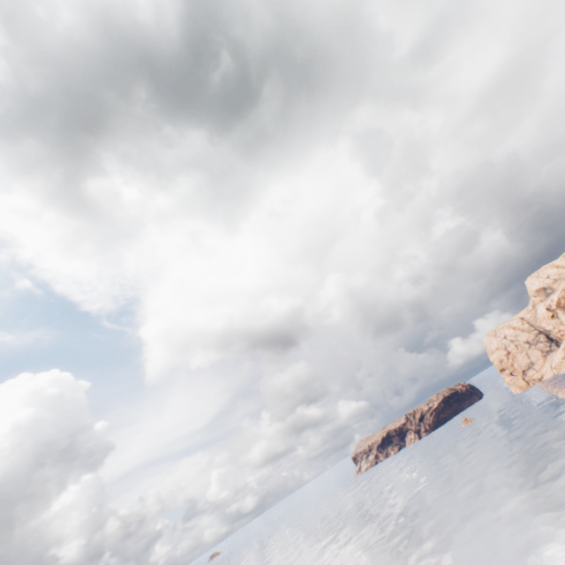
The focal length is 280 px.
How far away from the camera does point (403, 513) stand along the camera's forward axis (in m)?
78.6

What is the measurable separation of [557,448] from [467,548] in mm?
32146

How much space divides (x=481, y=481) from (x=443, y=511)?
11969mm

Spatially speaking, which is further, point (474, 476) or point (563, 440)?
point (474, 476)

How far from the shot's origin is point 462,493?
6750 centimetres

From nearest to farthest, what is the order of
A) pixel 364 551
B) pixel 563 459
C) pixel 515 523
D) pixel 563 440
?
1. pixel 515 523
2. pixel 563 459
3. pixel 563 440
4. pixel 364 551

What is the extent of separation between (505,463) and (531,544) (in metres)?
36.6

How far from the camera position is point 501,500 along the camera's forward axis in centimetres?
5434

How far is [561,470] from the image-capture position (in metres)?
51.7

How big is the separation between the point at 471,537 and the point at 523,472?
20701 millimetres

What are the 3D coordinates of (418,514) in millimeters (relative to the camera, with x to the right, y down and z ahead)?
(34581, 58755, 71625)

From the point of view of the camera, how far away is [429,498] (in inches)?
3041

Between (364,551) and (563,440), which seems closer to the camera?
(563,440)

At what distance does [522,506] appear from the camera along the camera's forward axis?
48.8m

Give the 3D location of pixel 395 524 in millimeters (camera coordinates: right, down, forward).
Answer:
(29609, 63746, 74312)

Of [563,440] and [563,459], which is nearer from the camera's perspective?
[563,459]

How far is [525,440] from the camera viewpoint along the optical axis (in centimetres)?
7406

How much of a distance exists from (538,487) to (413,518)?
33.0 m

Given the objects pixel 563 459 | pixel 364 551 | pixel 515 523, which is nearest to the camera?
pixel 515 523

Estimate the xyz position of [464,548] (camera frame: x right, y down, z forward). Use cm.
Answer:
(3053, 4458, 4731)

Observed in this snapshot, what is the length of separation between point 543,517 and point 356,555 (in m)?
48.3

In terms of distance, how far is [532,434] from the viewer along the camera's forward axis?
7512 cm

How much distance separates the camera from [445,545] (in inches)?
2036
